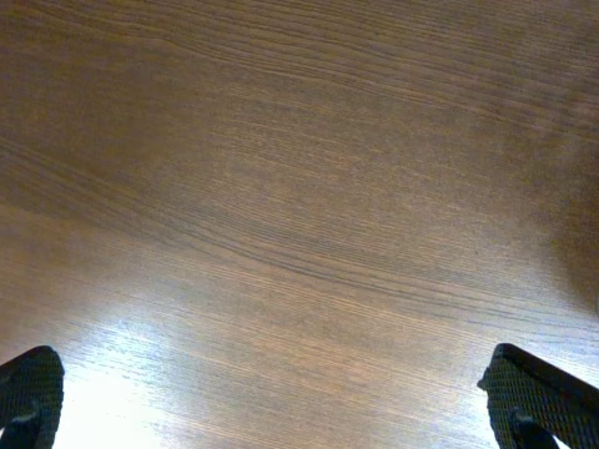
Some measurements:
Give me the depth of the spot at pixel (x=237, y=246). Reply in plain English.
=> In this image, the depth of the spot at pixel (x=237, y=246) is roughly 36.9 cm.
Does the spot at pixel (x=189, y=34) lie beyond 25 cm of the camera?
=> yes
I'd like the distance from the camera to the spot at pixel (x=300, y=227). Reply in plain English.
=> The depth of the spot at pixel (x=300, y=227) is 35.8 cm.
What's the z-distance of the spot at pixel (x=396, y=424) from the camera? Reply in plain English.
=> The spot at pixel (x=396, y=424) has a depth from the camera of 37.8 cm.
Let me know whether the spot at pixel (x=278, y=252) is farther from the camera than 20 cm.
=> yes
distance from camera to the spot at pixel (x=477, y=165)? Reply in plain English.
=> The estimated depth of the spot at pixel (x=477, y=165) from the camera is 33.2 cm.
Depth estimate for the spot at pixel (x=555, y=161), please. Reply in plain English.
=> The z-distance from the camera to the spot at pixel (x=555, y=161) is 32.4 cm.
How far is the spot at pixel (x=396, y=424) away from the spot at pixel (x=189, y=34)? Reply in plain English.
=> In the real scene, the spot at pixel (x=396, y=424) and the spot at pixel (x=189, y=34) are separated by 39.7 cm, point to point.
